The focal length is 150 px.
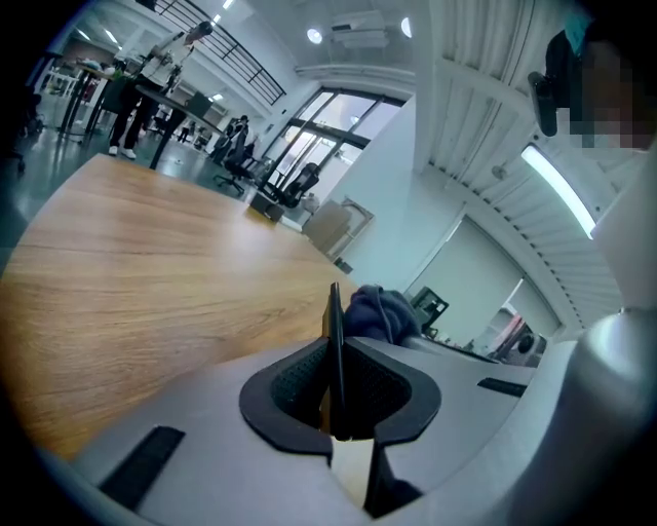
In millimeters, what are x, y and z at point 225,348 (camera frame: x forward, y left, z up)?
(158, 135, -108)

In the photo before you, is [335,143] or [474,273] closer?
[474,273]

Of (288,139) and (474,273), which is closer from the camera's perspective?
(474,273)

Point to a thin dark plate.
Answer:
(335, 344)

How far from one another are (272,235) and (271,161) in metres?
4.95

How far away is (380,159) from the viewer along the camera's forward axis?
9.000ft

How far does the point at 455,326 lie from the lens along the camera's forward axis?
7.590ft

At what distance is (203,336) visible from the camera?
0.491 feet

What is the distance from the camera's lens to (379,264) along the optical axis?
2722 mm

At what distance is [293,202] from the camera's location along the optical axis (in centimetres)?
241.1

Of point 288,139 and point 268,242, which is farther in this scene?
point 288,139

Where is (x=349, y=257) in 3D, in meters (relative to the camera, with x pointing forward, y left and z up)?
(2.896, -0.316, 0.097)

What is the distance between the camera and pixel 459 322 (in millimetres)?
2291

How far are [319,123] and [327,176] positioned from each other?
1.98 m

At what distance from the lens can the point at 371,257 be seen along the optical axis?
2.77 meters

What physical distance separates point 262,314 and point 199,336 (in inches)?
4.42

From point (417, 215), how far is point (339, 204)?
1470mm

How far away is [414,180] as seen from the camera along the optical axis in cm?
252.0
